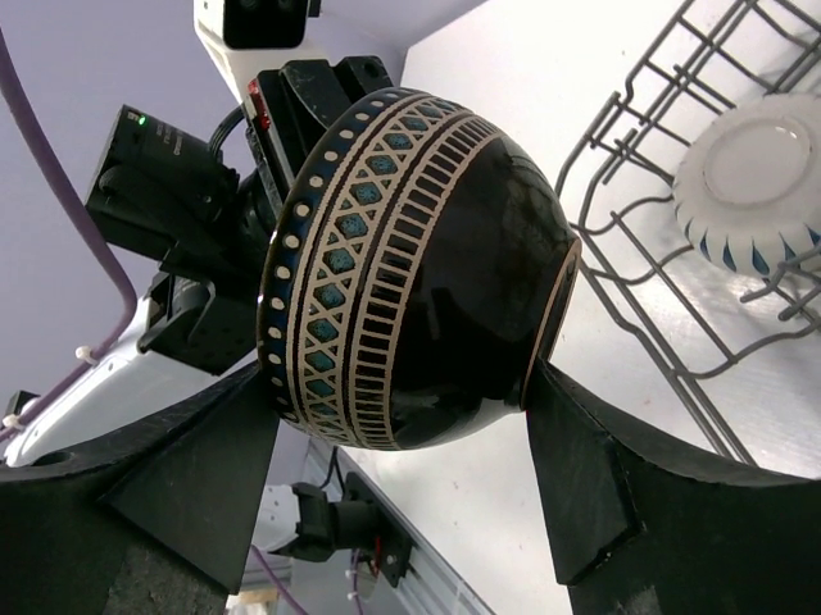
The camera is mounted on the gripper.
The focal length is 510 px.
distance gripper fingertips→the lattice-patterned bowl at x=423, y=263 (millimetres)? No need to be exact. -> Close to 46 mm.
